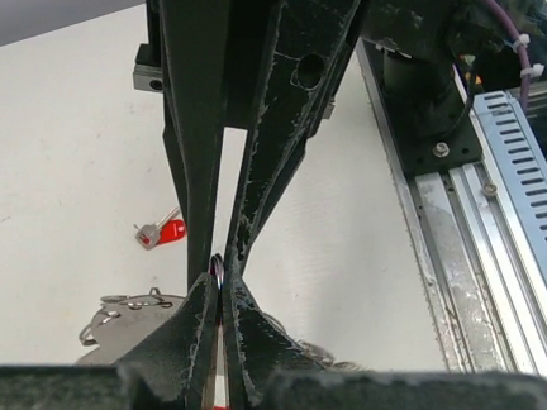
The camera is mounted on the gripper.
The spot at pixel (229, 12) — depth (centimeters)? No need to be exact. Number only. 13
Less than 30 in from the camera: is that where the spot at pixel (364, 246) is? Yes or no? Yes
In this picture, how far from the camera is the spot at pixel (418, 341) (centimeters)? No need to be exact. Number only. 40
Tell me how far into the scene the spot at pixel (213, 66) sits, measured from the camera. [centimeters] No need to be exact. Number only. 14
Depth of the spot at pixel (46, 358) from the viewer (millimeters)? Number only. 444
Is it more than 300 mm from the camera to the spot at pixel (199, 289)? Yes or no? No
